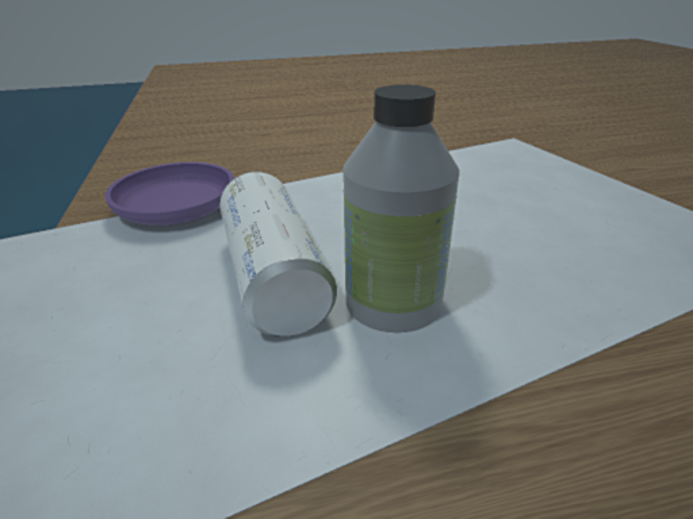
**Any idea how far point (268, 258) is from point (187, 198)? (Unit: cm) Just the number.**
20.7

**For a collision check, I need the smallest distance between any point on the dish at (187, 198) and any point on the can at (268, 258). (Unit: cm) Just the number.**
2.8

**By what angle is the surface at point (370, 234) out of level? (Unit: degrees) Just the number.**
90

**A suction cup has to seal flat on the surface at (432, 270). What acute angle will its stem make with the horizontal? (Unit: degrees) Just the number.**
0

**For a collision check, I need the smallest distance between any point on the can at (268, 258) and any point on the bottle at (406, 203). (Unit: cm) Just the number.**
1.0

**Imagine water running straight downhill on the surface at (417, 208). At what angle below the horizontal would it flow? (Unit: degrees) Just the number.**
90

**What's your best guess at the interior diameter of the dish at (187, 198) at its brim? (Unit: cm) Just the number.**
9.9

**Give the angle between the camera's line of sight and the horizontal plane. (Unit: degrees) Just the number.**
33

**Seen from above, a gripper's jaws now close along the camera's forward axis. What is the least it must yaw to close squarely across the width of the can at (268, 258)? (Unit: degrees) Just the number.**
72

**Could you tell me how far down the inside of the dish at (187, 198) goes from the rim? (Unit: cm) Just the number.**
1.6

